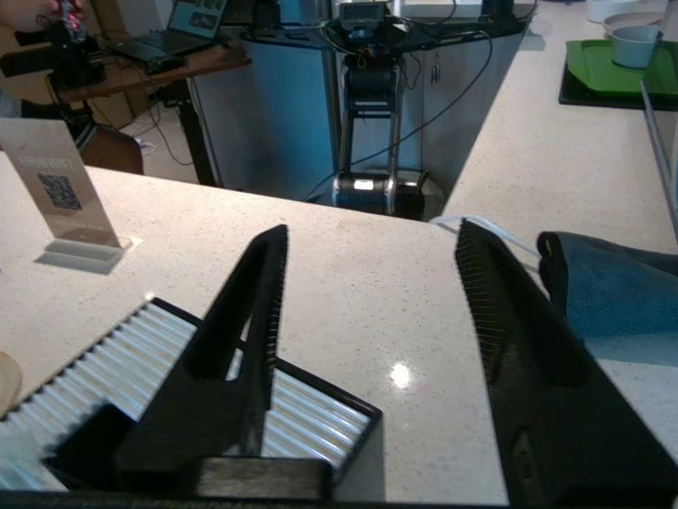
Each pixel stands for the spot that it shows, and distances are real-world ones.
pixel (58, 105) → pixel (471, 167) length = 120 centimeters
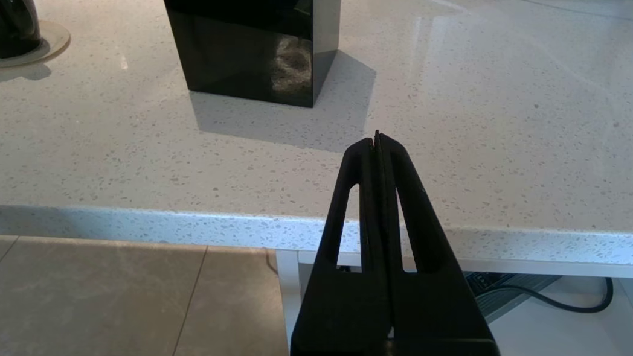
pixel (45, 137) → pixel (75, 172) length = 6 centimeters
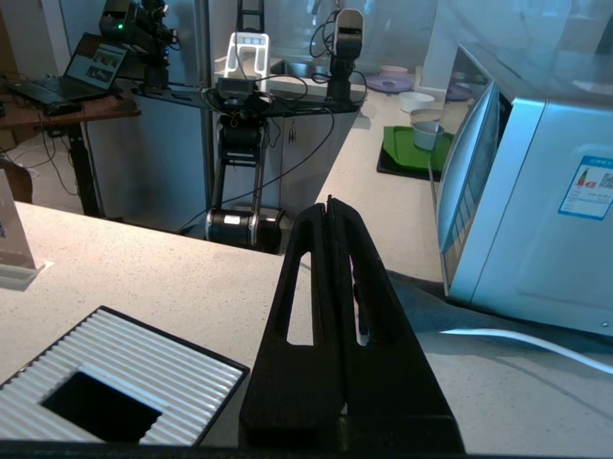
pixel (362, 56) → pixel (461, 267) length = 146 centimeters
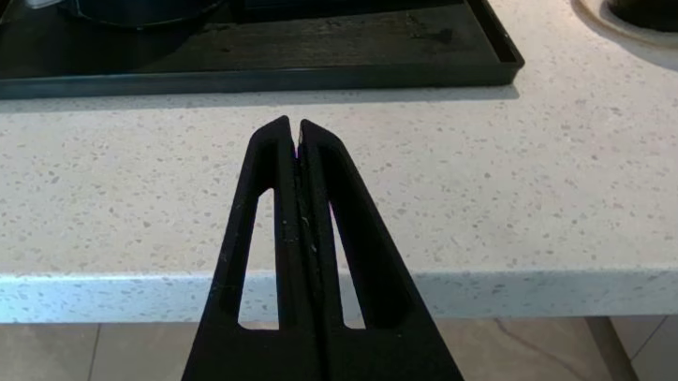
pixel (67, 257) → pixel (304, 23) length = 24 centimeters
